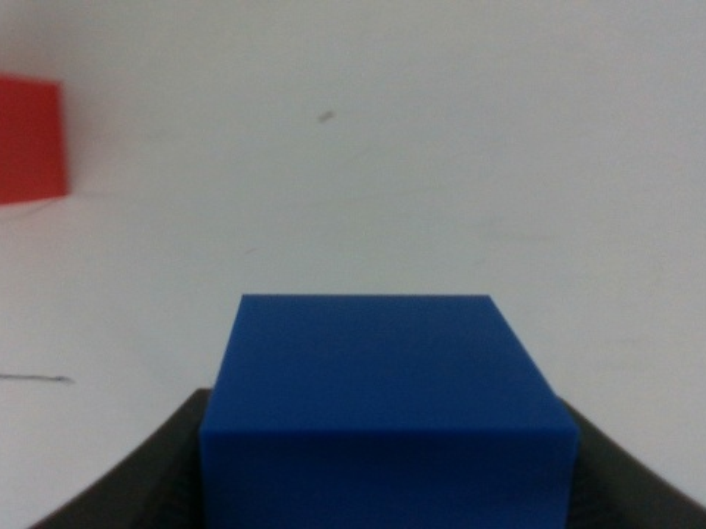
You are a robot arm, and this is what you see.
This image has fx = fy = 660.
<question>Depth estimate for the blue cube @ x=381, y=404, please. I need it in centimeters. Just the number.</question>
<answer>9.8</answer>
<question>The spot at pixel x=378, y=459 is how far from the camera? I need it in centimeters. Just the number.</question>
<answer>9.2</answer>
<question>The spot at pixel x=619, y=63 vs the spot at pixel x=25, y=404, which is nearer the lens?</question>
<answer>spot at pixel x=619, y=63</answer>
